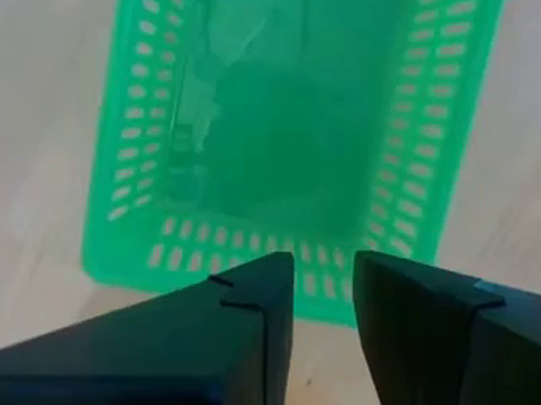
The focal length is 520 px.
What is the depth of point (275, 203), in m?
0.218
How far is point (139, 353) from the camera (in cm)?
5.0
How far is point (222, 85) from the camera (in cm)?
20.8
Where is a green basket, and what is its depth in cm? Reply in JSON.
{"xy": [308, 18], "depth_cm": 20.5}
